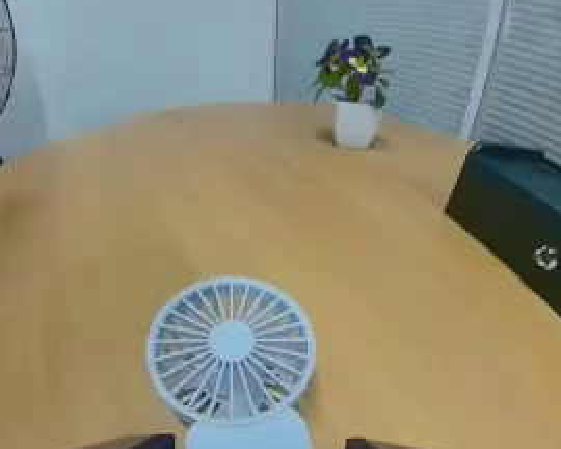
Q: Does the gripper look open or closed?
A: It looks open.
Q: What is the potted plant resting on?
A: The potted plant is resting on the wooden table.
Q: I need to know which of the spot at pixel (x=57, y=398) and the spot at pixel (x=402, y=46) is farther from the camera.
A: The spot at pixel (x=402, y=46)
Q: Range to the spot at pixel (x=11, y=165)?
A: 42.4 cm
Q: From the table at (x=15, y=304), how far is the spot at pixel (x=481, y=71)?
A: 100.6 cm
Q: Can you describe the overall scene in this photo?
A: A light wooden table with a curved edge fills most of the view, with a small pale fan in the foreground and a flowering plant in a white pot farther back. A dark green box with a metal latch or clasp sits at the right. Behind the table are a pale wall and panels with horizontal slats.
Q: How far is the table at (x=15, y=304) from me, looking through this camera?
A: 17.6 cm
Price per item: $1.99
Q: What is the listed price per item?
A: $1.99
